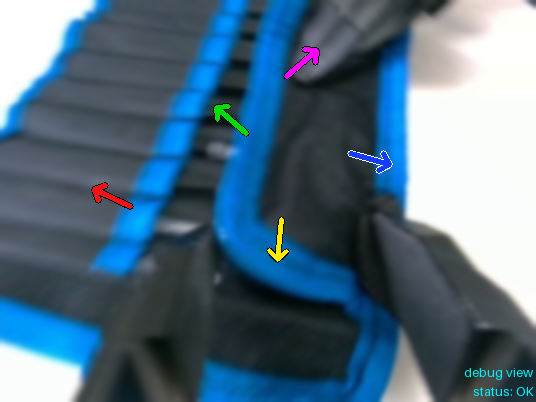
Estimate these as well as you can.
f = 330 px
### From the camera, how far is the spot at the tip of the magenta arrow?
0.130 m

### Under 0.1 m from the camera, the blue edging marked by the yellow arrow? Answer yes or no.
yes

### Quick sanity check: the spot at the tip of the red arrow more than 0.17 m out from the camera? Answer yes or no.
no

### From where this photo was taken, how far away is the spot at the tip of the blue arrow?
0.105 m

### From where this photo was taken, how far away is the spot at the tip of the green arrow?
0.112 m

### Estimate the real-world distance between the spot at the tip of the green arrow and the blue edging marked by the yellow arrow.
0.058 m

